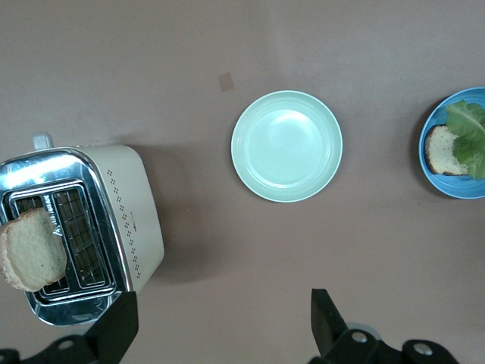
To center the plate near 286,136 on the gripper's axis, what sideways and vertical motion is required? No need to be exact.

9 cm to the right, then 12 cm up.

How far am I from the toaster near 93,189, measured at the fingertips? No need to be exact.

29 cm.

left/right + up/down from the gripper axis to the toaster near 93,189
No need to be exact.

19 cm to the left, then 4 cm up.

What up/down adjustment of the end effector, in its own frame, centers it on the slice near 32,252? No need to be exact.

4 cm down.

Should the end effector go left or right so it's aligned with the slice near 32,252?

Left.

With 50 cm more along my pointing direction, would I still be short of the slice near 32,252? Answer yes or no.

No.

